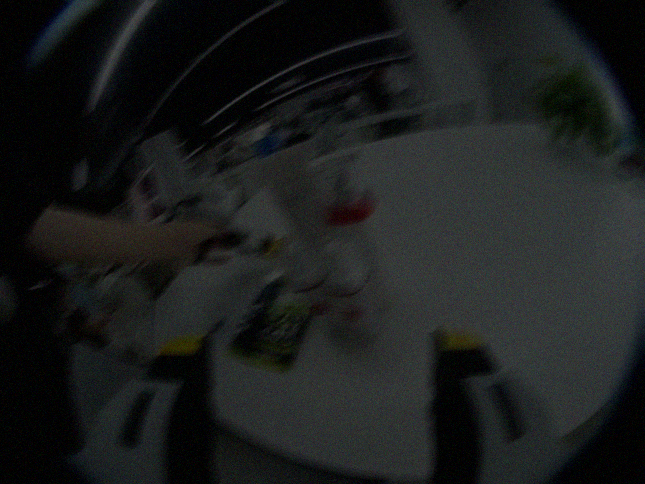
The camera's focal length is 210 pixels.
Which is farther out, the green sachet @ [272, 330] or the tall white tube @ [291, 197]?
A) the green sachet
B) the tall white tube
A
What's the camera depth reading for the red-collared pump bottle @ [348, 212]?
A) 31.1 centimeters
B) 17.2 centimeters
B
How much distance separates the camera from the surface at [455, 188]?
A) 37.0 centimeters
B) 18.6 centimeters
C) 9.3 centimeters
A
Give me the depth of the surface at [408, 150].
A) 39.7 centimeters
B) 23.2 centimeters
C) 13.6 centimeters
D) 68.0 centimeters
D
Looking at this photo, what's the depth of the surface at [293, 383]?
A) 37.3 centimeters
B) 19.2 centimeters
B
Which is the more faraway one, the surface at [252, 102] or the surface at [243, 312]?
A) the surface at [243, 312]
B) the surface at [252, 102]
B
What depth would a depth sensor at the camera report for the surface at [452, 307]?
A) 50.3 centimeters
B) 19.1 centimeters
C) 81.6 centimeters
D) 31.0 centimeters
B
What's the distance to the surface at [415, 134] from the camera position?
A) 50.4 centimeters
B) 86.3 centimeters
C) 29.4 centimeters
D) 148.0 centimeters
B
